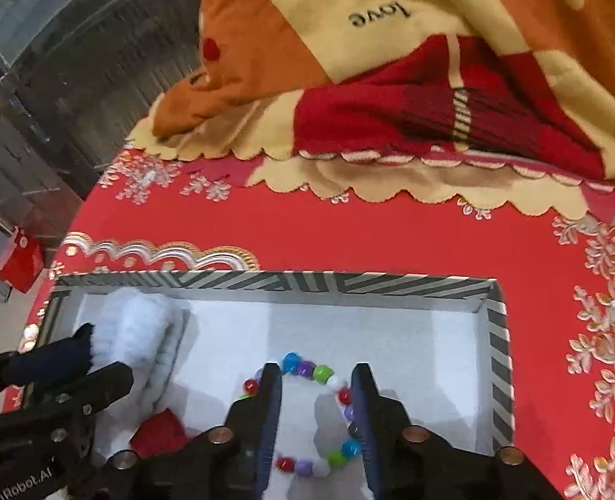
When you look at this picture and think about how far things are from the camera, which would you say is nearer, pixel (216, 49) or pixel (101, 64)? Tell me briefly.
Closer: pixel (216, 49)
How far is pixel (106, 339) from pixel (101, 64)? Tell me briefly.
0.706 meters
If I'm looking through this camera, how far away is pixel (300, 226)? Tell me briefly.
0.227 meters.
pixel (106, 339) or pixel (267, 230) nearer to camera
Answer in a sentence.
I'd say pixel (106, 339).
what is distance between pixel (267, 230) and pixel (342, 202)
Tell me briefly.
Around 0.058 meters.
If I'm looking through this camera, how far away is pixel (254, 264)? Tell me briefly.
Somewhere near 0.217 meters.
